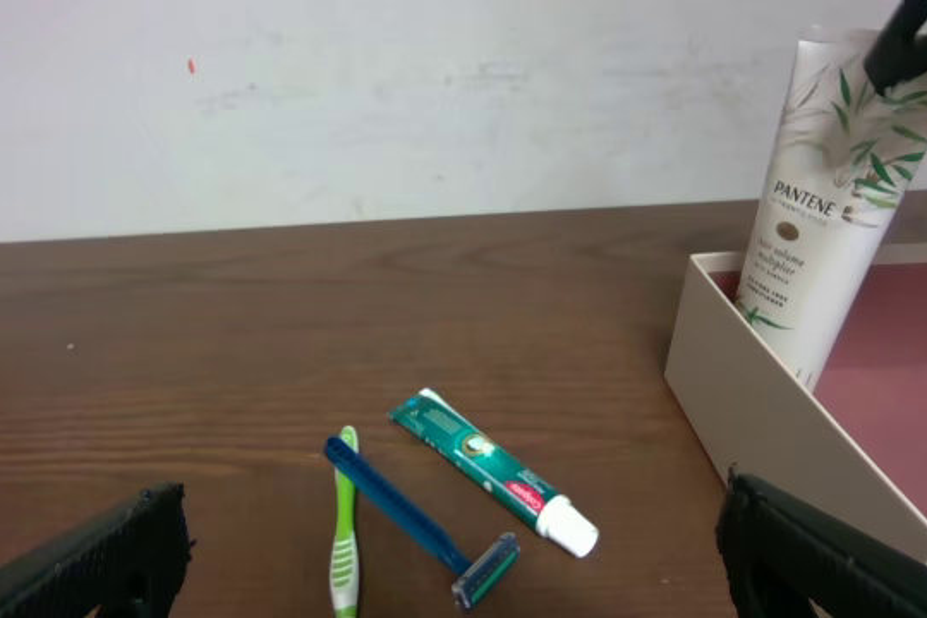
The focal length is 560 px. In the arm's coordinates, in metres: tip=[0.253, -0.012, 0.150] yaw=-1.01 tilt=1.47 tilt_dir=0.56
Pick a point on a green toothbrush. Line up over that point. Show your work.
Green toothbrush: pixel (344, 555)
Where the gripper would land: below the image
Offset right in the image ≈ -0.046 m
Offset up in the image ≈ 0.090 m
Image right, in the arm's axes = (cos(yaw), sin(yaw)) = (cos(-1.01), sin(-1.01)) = (0.532, -0.847)
Image up, in the arm's axes = (-sin(yaw), cos(yaw)) = (0.847, 0.532)
Move = offset right × image right + offset up × image up = -0.046 × (0.532, -0.847) + 0.090 × (0.847, 0.532) = (0.052, 0.087) m
Goal = tip + move = (0.253, -0.012) + (0.052, 0.087) = (0.305, 0.075) m
Distance to move = √(0.052² + 0.087²) = 0.101 m
Lined up before the move (within 0.02 m)? 0.101 ≥ 0.02, so no
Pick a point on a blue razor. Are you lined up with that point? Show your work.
Blue razor: pixel (478, 574)
Where the gripper would land: below the image
Offset right in the image ≈ 0.014 m
Offset up in the image ≈ 0.083 m
Image right, in the arm's axes = (cos(yaw), sin(yaw)) = (cos(-1.01), sin(-1.01)) = (0.532, -0.847)
Image up, in the arm's axes = (-sin(yaw), cos(yaw)) = (0.847, 0.532)
Move = offset right × image right + offset up × image up = 0.014 × (0.532, -0.847) + 0.083 × (0.847, 0.532) = (0.078, 0.032) m
Goal = tip + move = (0.253, -0.012) + (0.078, 0.032) = (0.331, 0.020) m
Distance to move = √(0.078² + 0.032²) = 0.084 m
Lined up (within 0.02 m)? 0.084 ≥ 0.02, so no
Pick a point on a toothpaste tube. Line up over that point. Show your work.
Toothpaste tube: pixel (428, 418)
Where the gripper would land: below the image
Offset right in the image ≈ -0.010 m
Offset up in the image ≈ 0.181 m
Image right, in the arm's axes = (cos(yaw), sin(yaw)) = (cos(-1.01), sin(-1.01)) = (0.532, -0.847)
Image up, in the arm's axes = (-sin(yaw), cos(yaw)) = (0.847, 0.532)
Move = offset right × image right + offset up × image up = -0.010 × (0.532, -0.847) + 0.181 × (0.847, 0.532) = (0.148, 0.105) m
Goal = tip + move = (0.253, -0.012) + (0.148, 0.105) = (0.401, 0.093) m
Distance to move = √(0.148² + 0.105²) = 0.181 m
Lined up before the move (within 0.02 m)? 0.181 ≥ 0.02, so no
